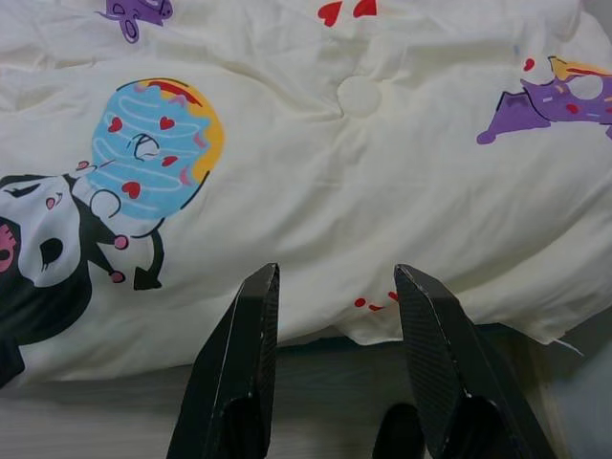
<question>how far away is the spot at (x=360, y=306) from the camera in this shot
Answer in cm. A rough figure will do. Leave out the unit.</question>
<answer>29</answer>
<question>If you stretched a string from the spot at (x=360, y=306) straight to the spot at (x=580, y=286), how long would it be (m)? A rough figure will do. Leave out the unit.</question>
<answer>0.18</answer>
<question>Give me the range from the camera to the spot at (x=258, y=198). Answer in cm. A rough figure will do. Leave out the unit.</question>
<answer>29</answer>
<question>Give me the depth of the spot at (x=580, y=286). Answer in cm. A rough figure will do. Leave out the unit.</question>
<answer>30</answer>
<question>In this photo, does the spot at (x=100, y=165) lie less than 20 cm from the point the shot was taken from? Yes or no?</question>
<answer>No.</answer>
